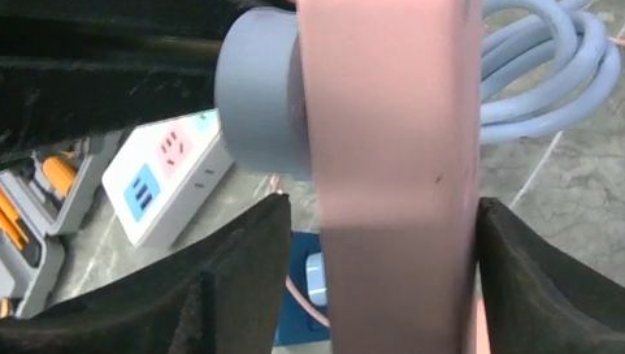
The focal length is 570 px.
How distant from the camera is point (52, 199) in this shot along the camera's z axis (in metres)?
0.543

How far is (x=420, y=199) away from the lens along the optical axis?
0.103 metres

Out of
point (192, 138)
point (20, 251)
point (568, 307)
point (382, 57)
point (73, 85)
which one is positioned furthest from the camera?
point (20, 251)

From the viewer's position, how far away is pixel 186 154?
0.411m

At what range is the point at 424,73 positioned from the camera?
9.3 cm

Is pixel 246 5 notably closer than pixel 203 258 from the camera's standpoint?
No

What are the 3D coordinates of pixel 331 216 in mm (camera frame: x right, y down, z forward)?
(4, 8, 111)

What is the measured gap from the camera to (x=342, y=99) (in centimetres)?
10.0

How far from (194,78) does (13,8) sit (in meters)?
0.040

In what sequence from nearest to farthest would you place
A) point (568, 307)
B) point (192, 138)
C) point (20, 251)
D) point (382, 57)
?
point (568, 307)
point (382, 57)
point (192, 138)
point (20, 251)

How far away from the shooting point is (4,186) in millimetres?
596

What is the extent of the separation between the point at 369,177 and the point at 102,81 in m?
0.063

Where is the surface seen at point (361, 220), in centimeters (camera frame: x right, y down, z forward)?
(1.0, 0.8, 10.9)

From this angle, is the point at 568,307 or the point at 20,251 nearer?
the point at 568,307

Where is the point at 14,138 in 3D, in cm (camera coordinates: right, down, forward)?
(-5.7, -0.8, 11.9)

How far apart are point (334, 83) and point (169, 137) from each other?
13.54 inches

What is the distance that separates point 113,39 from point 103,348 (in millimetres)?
83

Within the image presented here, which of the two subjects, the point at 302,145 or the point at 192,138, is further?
the point at 192,138

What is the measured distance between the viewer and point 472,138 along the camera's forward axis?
0.106 metres

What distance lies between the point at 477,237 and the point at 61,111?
94 mm

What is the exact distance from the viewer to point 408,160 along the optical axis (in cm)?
10.0

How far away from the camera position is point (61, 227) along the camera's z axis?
20.36 inches

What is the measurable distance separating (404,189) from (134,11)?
2.78 inches
